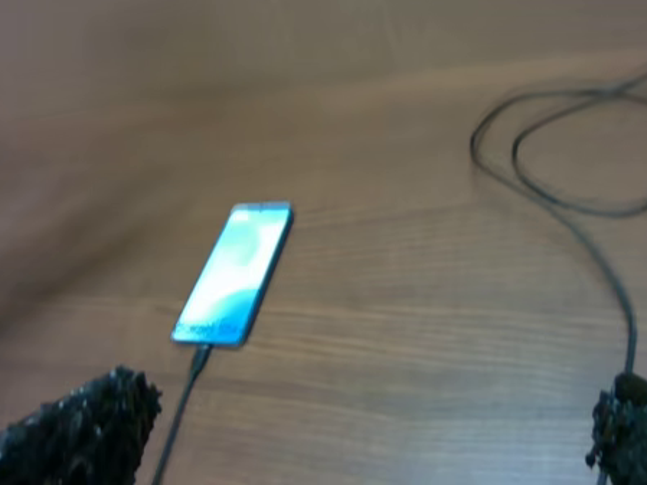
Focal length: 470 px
the phone offset left or right	Left 0.148 m.
depth reading for the phone	0.425 m.
